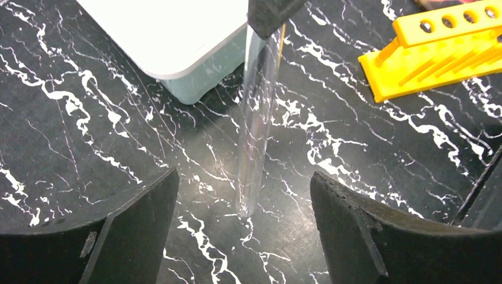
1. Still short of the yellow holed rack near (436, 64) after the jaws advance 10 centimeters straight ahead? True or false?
True.
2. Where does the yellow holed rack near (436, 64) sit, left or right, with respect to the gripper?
Right.
